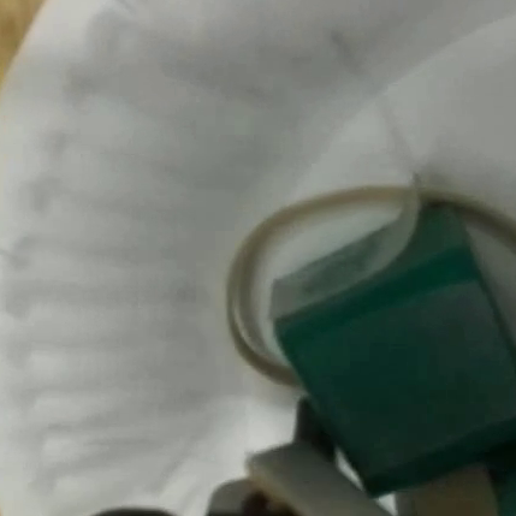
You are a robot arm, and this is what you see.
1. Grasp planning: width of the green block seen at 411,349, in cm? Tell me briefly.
The estimated width of the green block seen at 411,349 is 3.4 cm.
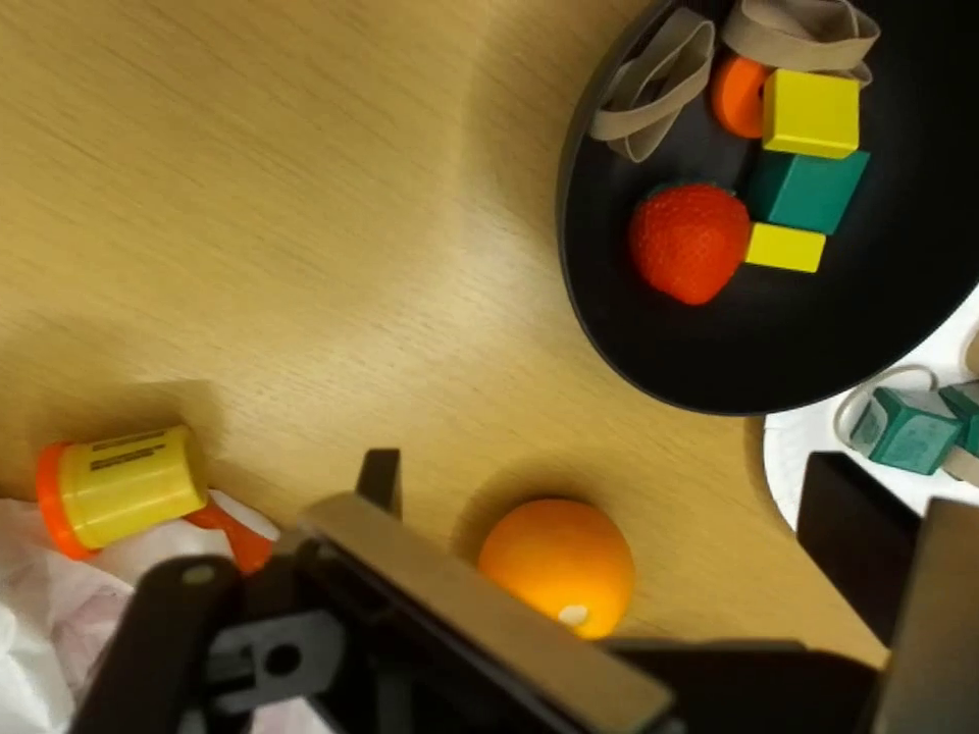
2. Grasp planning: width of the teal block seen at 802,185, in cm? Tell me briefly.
The estimated width of the teal block seen at 802,185 is 2.8 cm.
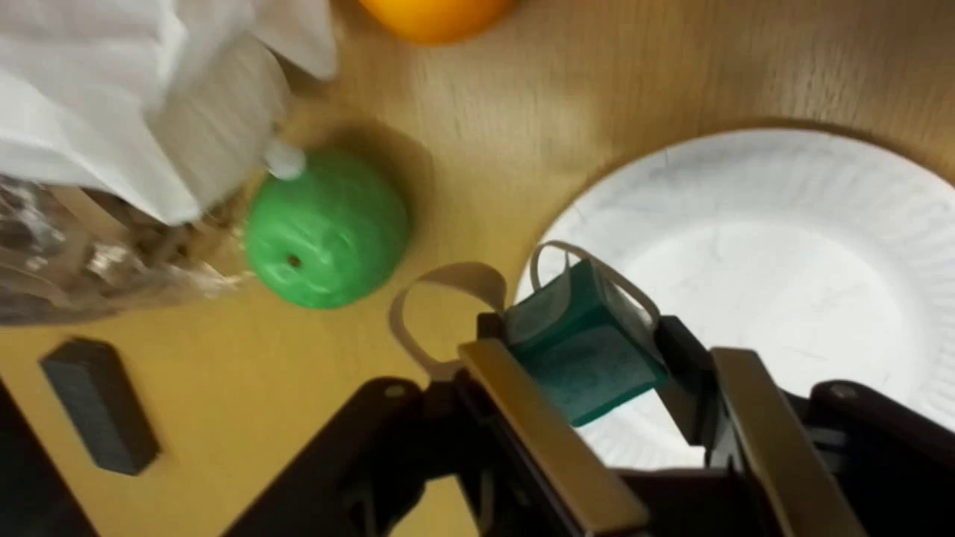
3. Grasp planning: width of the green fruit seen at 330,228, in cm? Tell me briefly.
The estimated width of the green fruit seen at 330,228 is 8.2 cm.
